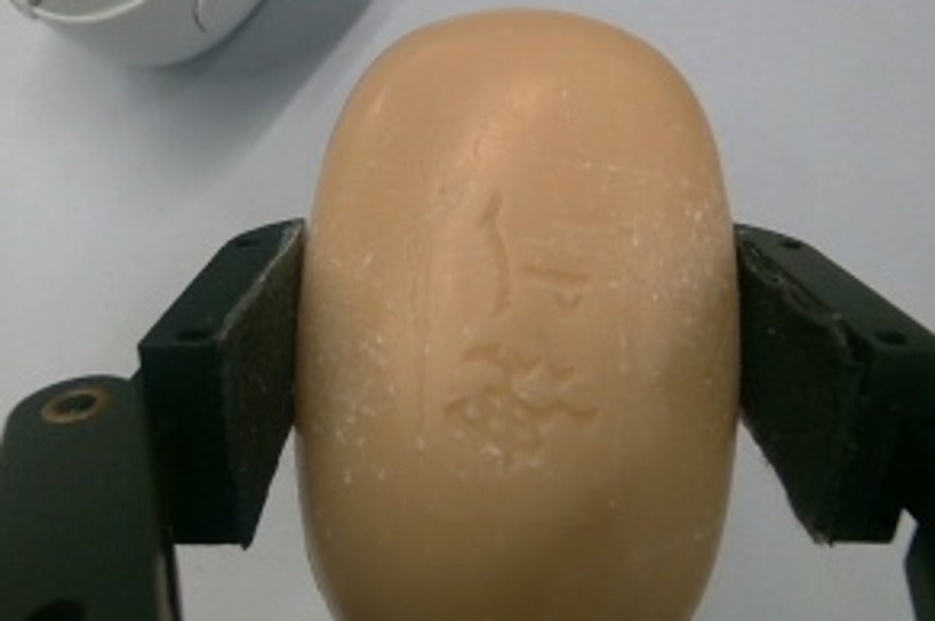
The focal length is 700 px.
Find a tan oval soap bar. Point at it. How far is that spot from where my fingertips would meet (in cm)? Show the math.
Where the fingertips would meet: at (498, 258), depth ≈ 10.8 cm
Tan oval soap bar: at (517, 328), depth ≈ 8.0 cm
Ahead = object depth - fingertip depth = 8.0 - 10.8 = -2.8 cm
Right of the fingertips ≈ 0.1 cm
Down from the fingertips ≈ 0.9 cm
Distance = √(ahead² + right² + down²) = √((-2.8)² + 0.1² + 0.9²) = 2.9 cm
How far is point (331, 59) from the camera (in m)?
0.232
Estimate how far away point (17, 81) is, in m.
0.239
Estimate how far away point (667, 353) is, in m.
0.083
